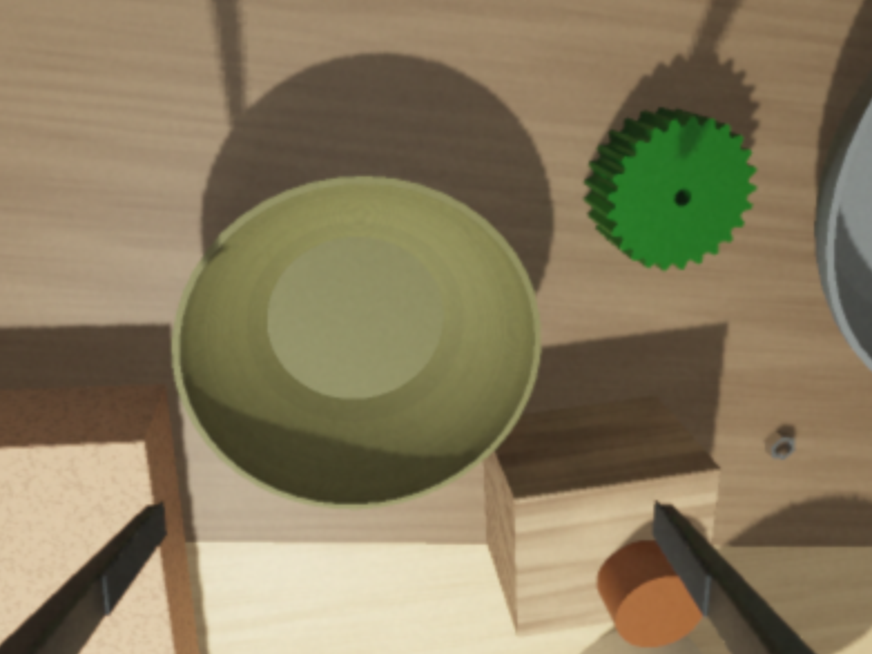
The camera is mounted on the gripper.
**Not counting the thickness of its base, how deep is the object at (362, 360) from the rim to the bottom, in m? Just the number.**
0.028

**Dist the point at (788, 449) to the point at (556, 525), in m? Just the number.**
0.117

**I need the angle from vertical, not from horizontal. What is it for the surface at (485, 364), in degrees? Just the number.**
43

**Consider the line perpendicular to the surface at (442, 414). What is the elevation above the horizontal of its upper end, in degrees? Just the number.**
44

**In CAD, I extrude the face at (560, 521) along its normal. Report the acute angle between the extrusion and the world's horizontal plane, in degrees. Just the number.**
90

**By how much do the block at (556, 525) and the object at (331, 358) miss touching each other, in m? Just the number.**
0.010

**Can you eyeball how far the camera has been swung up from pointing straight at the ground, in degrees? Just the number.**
26

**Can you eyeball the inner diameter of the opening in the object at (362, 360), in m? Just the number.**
0.102

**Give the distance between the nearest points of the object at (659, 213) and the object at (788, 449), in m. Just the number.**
0.095

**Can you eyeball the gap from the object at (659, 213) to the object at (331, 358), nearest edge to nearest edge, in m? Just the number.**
0.032

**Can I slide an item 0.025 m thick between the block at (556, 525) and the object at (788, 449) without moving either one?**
Yes.

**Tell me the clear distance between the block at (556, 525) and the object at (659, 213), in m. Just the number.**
0.058

